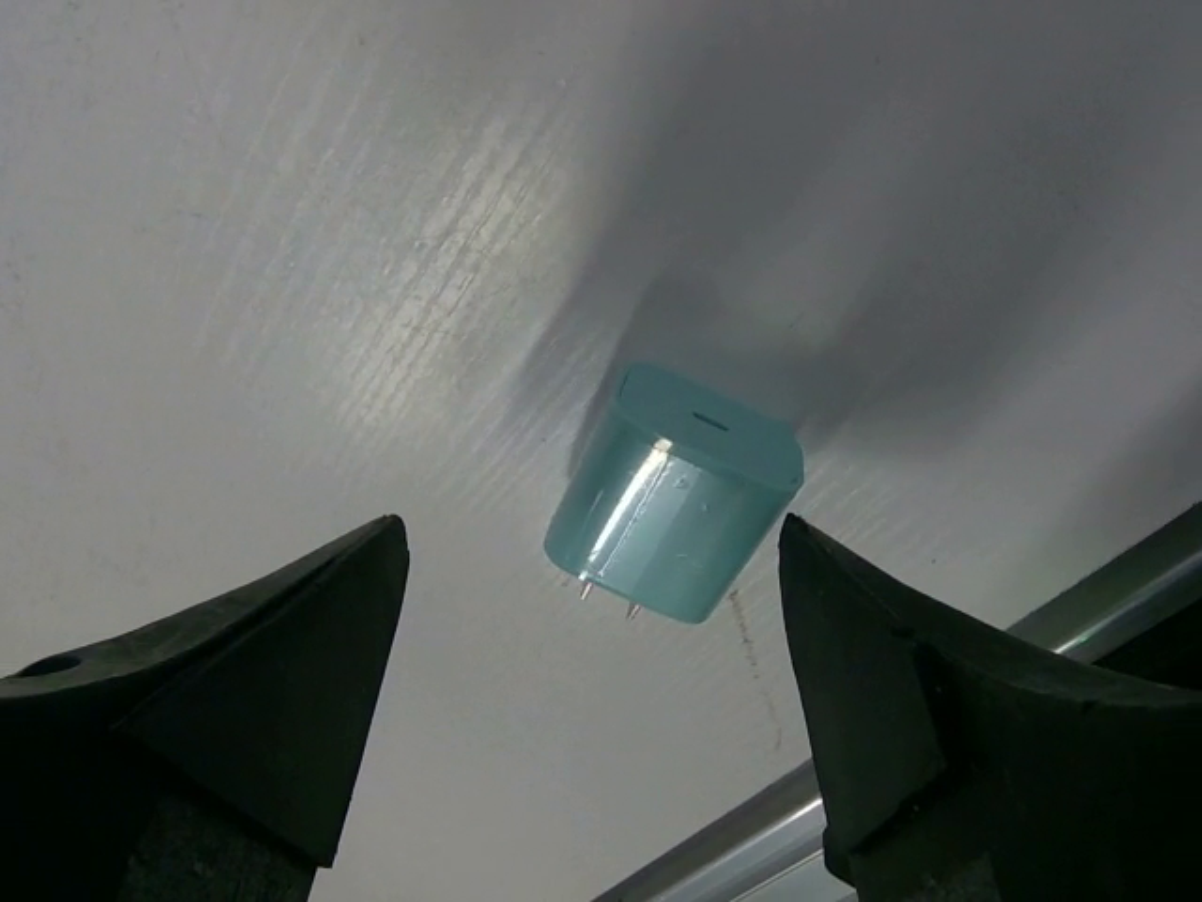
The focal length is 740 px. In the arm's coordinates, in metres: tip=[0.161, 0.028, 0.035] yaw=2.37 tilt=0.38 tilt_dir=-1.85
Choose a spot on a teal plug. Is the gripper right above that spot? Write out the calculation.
Teal plug: pixel (686, 478)
Spot straight below the gripper: (593, 528)
Gap right in the image ≈ 0.018 m
Gap up in the image ≈ 0.015 m
Image right, in the arm's axes = (cos(yaw), sin(yaw)) = (cos(2.37), sin(2.37)) = (-0.717, 0.697)
Image up, in the arm's axes = (-sin(yaw), cos(yaw)) = (-0.697, -0.717)
Move = gap right × image right + gap up × image up = 0.018 × (-0.717, 0.697) + 0.015 × (-0.697, -0.717) = (-0.023, 0.002) m
Target = tip + move = (0.161, 0.028) + (-0.023, 0.002) = (0.138, 0.030) m
Distance to move = √((-0.023)² + 0.002²) = 0.023 m
Lined up (within 0.02 m)? 0.023 ≥ 0.02, so no
